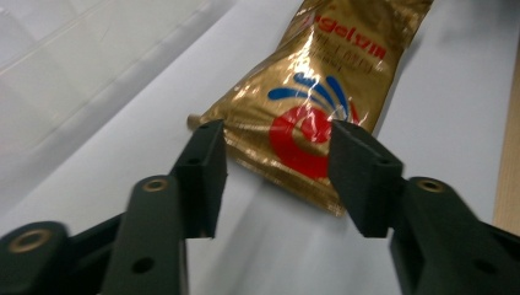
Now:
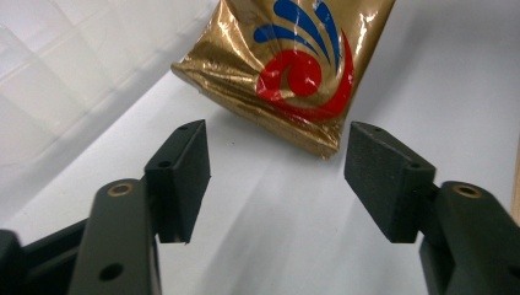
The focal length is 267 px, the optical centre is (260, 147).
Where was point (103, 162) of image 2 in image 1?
[106, 155]
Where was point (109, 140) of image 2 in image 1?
[111, 133]
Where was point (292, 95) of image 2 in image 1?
moved
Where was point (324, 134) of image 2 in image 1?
moved
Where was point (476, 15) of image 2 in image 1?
[466, 26]
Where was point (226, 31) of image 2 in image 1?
moved
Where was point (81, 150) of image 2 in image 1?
[82, 142]
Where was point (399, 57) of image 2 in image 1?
hidden
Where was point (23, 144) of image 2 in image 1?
[22, 134]
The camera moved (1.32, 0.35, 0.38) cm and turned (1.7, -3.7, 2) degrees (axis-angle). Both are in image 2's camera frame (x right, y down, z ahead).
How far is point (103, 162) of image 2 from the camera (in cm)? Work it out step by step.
Same point in image 1: (106, 155)
Lens distortion: small
Without the rotation = (106, 155) rotated by (-1.7, 3.7, -2) degrees = (128, 167)
Disparity in x = 128 - 103 = 25 px
Pixels from centre = 128 - 260 = -132 px
Depth = (focal length * move right - pixels from centre * move ahead) / disparity = (267 * 1.32 - (-132) * 0.38) / 25 = (352.44 - (-50.16)) / 25 = 402.6 / 25 = 16.1 cm
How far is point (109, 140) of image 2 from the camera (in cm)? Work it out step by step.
Same point in image 1: (111, 133)
Lens distortion: small
Without the rotation = (111, 133) rotated by (-1.7, 3.7, -2) degrees = (133, 146)
Disparity in x = 133 - 109 = 24 px
Pixels from centre = 133 - 260 = -127 px
Depth = (focal length * move right - pixels from centre * move ahead) / disparity = (267 * 1.32 - (-127) * 0.38) / 24 = (352.44 - (-48.26)) / 24 = 400.7 / 24 = 16.7 cm
